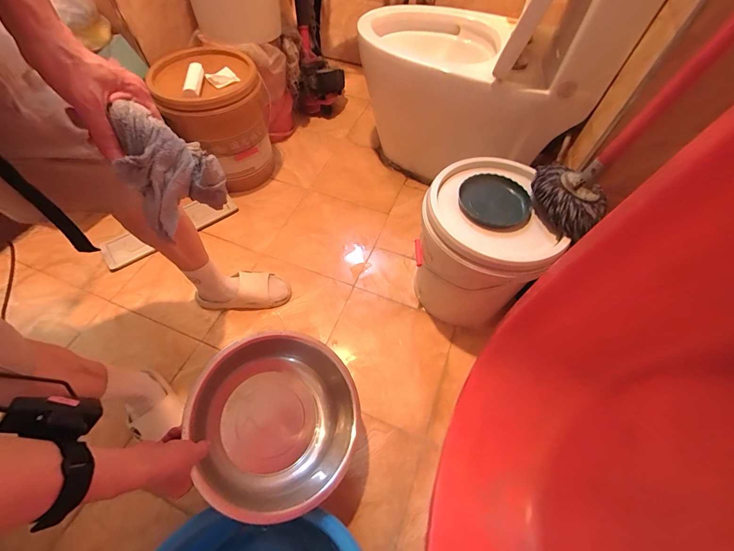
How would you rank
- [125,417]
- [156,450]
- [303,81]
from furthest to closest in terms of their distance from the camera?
1. [303,81]
2. [125,417]
3. [156,450]

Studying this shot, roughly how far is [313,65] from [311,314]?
3.359 feet

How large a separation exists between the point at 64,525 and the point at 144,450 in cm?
52.6

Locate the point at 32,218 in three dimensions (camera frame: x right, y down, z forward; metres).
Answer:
(-0.540, -0.093, 0.508)

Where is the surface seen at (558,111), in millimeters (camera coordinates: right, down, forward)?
(469, -403, 771)

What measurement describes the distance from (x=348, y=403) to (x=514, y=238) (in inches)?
17.55

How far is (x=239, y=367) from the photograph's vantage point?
59.7 centimetres

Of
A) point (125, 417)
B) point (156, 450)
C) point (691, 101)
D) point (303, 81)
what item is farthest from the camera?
point (303, 81)

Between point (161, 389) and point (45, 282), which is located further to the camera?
point (45, 282)

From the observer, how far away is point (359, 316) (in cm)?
87.4

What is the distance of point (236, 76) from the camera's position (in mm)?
910

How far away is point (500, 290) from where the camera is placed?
2.370ft

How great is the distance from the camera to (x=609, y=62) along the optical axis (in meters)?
0.717

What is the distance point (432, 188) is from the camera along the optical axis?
0.662 metres

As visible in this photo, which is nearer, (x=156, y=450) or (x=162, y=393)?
(x=156, y=450)

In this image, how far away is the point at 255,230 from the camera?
1054 millimetres

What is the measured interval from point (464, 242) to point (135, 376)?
31.79 inches

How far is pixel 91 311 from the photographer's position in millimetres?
900

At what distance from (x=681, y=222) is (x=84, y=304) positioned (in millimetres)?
1297

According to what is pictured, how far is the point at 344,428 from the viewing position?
57.2 centimetres

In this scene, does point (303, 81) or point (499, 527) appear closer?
point (499, 527)

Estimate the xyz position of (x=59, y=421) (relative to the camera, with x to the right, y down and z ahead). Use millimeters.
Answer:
(-297, 142, 304)

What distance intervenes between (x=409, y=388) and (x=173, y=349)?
2.064 ft
